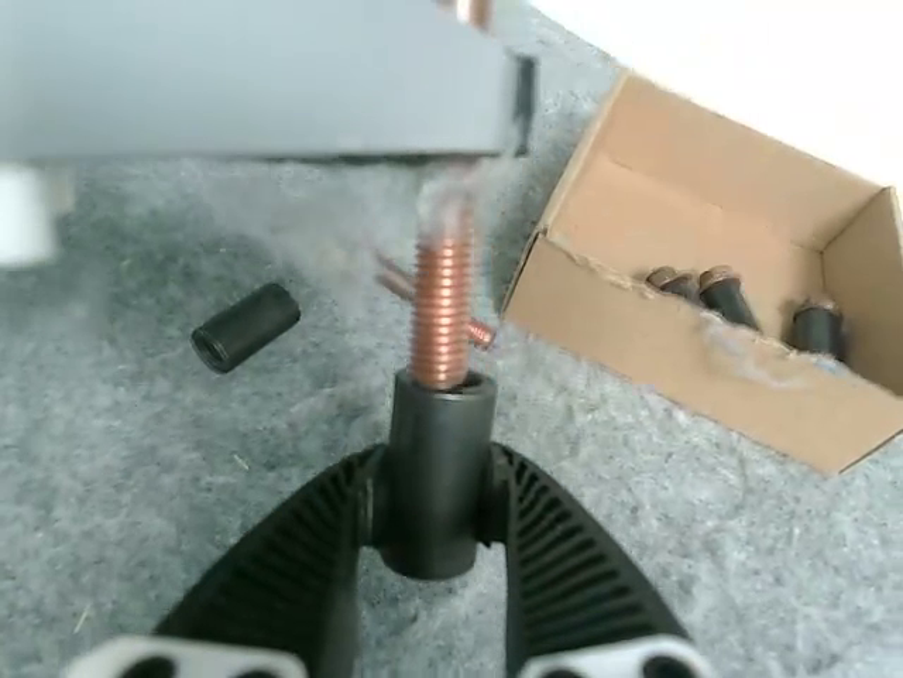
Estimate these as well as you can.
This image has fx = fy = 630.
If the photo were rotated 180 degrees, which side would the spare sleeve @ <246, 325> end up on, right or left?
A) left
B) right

B) right

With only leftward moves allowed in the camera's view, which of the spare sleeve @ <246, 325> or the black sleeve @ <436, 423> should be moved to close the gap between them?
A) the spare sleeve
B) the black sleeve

B) the black sleeve

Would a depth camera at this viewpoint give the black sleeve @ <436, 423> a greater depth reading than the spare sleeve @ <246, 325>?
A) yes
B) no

B) no

